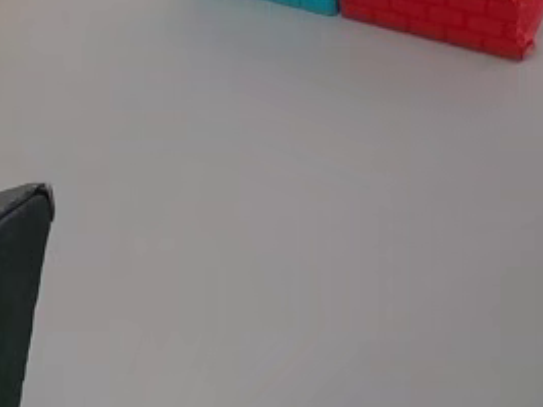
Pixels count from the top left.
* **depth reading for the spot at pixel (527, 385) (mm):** 211
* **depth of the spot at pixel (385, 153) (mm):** 256
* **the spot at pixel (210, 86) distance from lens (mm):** 279
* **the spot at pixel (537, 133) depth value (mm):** 255
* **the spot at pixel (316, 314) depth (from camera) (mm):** 228
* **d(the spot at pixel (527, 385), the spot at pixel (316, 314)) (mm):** 60
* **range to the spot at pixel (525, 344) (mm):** 217
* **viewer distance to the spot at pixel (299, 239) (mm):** 241
